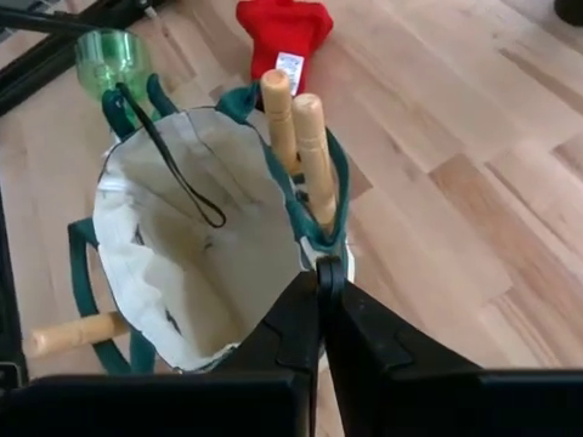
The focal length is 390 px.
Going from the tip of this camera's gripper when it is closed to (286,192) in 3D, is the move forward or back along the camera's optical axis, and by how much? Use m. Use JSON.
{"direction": "forward", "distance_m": 0.116}

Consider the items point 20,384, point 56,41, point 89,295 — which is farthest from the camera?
point 56,41

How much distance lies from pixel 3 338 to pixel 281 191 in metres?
0.406

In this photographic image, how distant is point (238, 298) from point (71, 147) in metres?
0.343

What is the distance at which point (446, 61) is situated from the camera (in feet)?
1.319

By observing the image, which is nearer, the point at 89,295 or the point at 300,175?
the point at 300,175

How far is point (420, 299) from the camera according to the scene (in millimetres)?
322

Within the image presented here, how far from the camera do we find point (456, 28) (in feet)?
1.359

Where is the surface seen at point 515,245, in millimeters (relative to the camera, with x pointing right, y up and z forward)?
(180, -22, 315)

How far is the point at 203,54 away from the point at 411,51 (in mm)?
268

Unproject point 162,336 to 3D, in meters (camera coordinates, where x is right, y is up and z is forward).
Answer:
(-0.075, -0.069, 0.227)

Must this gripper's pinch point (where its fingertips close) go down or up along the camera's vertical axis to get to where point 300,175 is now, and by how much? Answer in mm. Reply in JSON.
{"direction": "up", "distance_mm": 46}

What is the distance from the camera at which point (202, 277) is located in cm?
36.6

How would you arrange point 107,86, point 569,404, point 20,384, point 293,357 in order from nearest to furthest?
point 569,404, point 293,357, point 20,384, point 107,86

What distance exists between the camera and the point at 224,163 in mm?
326

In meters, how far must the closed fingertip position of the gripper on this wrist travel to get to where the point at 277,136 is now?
0.159

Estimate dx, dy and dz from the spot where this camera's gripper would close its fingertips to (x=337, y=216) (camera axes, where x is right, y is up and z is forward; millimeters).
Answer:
(17, 20, 117)

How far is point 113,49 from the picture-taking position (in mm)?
468

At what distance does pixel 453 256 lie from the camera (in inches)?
12.86

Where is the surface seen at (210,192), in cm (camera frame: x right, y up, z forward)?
(-7.5, 2.4, 36.3)

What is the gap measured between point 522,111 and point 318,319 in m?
0.366

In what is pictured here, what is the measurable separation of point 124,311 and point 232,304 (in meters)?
0.138

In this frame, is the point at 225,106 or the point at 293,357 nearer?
the point at 293,357

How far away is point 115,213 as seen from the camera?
28.6 centimetres

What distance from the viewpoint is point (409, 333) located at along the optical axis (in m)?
0.069

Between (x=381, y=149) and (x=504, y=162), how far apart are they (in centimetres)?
10.8

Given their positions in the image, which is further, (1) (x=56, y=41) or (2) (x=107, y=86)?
(1) (x=56, y=41)
